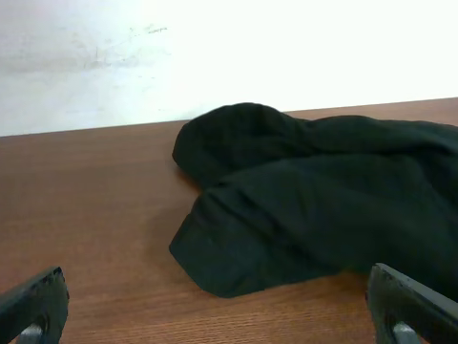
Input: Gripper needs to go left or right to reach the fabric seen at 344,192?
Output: right
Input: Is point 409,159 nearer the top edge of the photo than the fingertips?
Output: yes
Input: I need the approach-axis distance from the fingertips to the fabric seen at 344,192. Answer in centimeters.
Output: 18.9
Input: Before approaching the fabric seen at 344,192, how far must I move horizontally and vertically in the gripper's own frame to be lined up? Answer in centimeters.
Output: 12.2 right, then 7.6 down
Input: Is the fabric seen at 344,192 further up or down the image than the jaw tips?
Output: up
